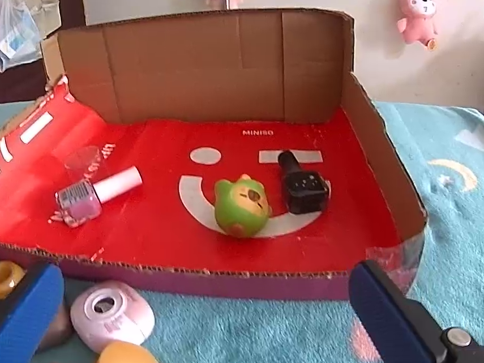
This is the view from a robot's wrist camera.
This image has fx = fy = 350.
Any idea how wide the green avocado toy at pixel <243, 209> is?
39 millimetres

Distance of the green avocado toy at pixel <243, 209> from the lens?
239 millimetres

